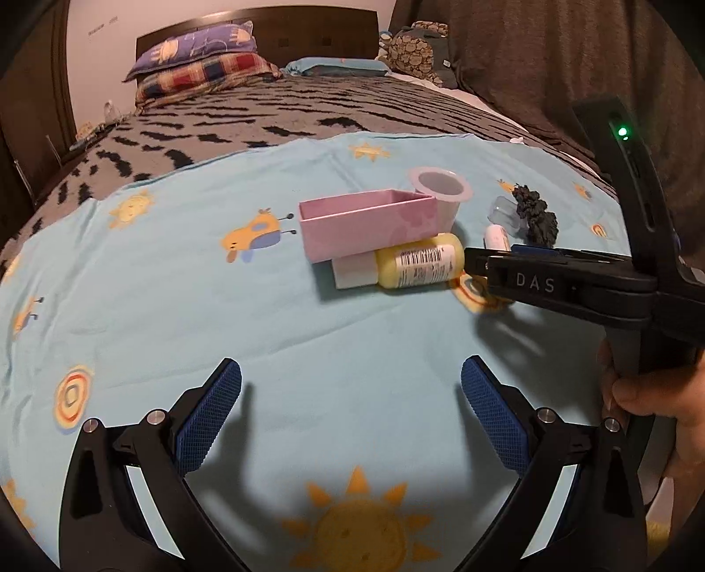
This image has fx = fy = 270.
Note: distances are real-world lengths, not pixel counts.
> Checking: how far is pixel x=291, y=508 from pixel x=261, y=489?
Around 15mm, point to point.
> Of the two, pixel x=319, y=512 and pixel x=352, y=168, which is closest to the camera?
Pixel x=319, y=512 is nearer.
> Length of the straight line joining pixel x=319, y=512 and pixel x=352, y=168?
About 277mm, straight-line.
> Pixel x=570, y=281 and pixel x=312, y=160: distance?
Approximately 268mm.
> Camera-to-pixel x=261, y=489 range?
It's roughly 86mm from the lens.
> Pixel x=415, y=487 — depth?
Looks like 90mm.
> How far away from the viewer does pixel x=312, y=160 sit?
Pixel x=312, y=160 sits about 274mm away.
> how far away is pixel x=291, y=508 from the camera in this shot
Looks like 82mm.
